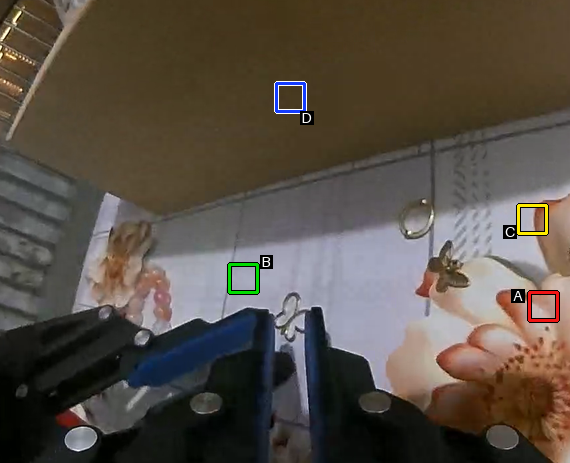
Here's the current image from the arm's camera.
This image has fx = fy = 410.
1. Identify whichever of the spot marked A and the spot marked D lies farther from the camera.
The spot marked D.
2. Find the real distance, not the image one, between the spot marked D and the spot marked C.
Around 3.2 inches.
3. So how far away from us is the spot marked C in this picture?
Around 4.0 inches.
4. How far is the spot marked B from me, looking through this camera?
Around 6.9 inches.
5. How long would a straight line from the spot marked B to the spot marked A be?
Around 4.8 inches.
